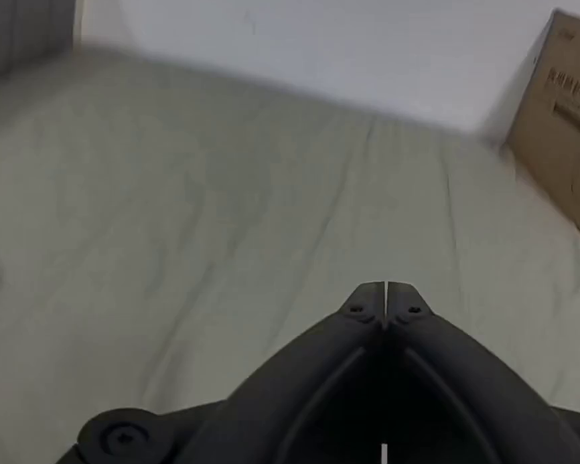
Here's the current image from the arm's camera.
**Question:** Determine whether the surface at (x=579, y=80) is located at a distance greater than 400 mm from the camera. (yes/no)
**Answer:** yes

**Question:** Determine the distance from the surface at (x=180, y=311) to the surface at (x=140, y=98). Report lengths in millimeters. Digits only.
**Answer:** 592

**Question:** I'm trying to figure out if the surface at (x=181, y=400) or the surface at (x=294, y=171) is closer to the camera. Which?
**Answer:** surface at (x=181, y=400)

**Question:** Of the two, the surface at (x=140, y=98) and the surface at (x=102, y=325), which one is farther back?
**Answer:** surface at (x=140, y=98)

